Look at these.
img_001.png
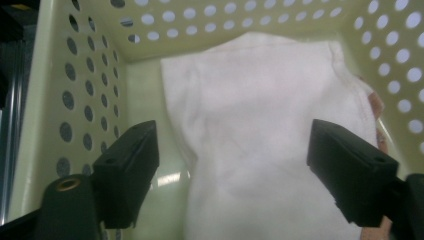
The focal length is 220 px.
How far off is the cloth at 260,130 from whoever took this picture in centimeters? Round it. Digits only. 15
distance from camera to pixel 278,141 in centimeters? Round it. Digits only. 15
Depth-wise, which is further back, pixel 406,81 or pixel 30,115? pixel 406,81
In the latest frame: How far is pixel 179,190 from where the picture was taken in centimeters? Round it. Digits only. 15
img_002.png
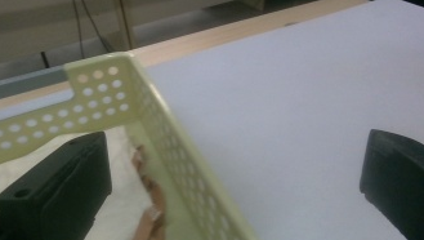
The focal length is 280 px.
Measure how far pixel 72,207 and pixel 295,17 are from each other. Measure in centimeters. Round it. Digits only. 61
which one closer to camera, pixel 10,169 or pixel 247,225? pixel 247,225
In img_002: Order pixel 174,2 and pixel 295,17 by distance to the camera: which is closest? pixel 295,17
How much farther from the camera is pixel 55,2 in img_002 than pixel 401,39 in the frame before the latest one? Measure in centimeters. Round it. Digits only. 104
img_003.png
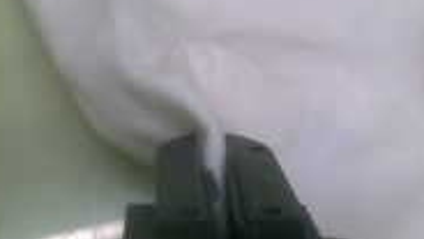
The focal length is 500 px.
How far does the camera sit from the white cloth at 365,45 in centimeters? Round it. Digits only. 13
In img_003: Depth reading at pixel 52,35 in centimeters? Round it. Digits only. 12
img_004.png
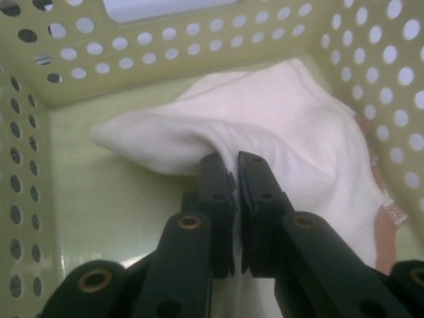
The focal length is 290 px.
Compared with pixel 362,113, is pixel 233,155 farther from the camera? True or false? False.
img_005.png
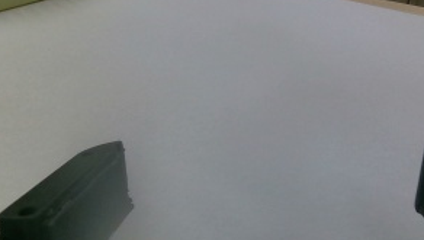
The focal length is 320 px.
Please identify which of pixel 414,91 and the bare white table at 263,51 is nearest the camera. pixel 414,91
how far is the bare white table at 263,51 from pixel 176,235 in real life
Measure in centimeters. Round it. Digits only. 19
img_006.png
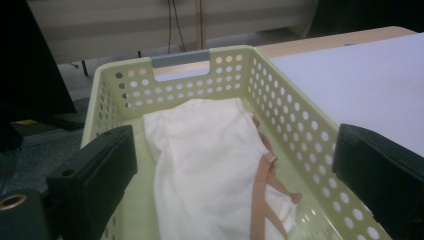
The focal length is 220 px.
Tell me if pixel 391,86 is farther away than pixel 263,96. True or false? True.
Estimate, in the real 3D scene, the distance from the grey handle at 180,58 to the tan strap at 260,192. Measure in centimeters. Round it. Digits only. 19
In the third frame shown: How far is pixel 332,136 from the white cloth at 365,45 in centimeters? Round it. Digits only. 3
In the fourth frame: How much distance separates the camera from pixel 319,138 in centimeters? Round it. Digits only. 15
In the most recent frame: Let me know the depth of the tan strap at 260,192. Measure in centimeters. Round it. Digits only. 21
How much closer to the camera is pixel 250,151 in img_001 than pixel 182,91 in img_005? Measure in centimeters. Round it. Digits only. 10
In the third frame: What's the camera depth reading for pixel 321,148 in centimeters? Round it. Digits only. 11
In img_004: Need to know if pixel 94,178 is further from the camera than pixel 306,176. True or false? True.
